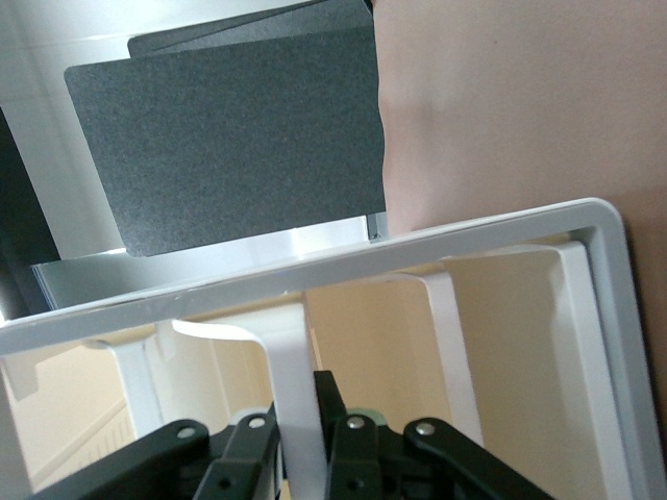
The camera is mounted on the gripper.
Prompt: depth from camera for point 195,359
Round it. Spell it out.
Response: Twenty centimetres

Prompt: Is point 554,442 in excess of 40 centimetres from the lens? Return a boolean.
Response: False

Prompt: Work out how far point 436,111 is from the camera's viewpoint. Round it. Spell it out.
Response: Thirty-seven centimetres

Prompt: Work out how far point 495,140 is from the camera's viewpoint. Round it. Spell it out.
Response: Twenty-eight centimetres

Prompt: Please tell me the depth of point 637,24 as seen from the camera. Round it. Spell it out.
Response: Sixteen centimetres

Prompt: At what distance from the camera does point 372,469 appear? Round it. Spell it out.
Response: Nine centimetres

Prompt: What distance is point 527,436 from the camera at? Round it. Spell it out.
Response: Twenty-six centimetres

